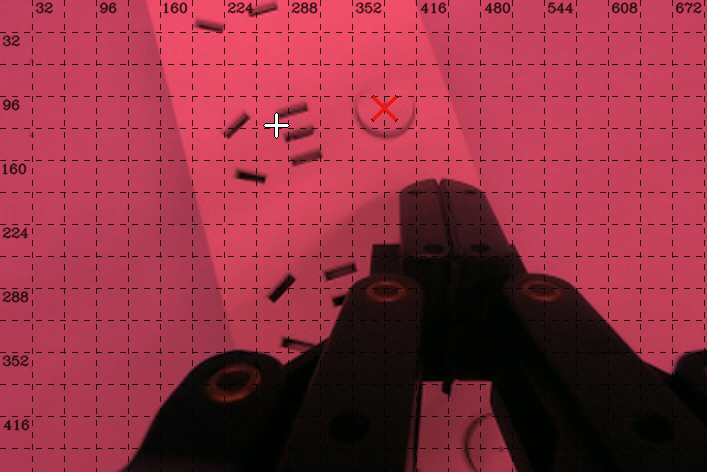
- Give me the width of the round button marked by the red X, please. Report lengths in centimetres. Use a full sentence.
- The real-world width of the round button marked by the red X is close to 1.4 cm.
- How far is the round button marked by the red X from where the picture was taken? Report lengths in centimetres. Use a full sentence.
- The z-distance from the camera to the round button marked by the red X is 11.7 cm.
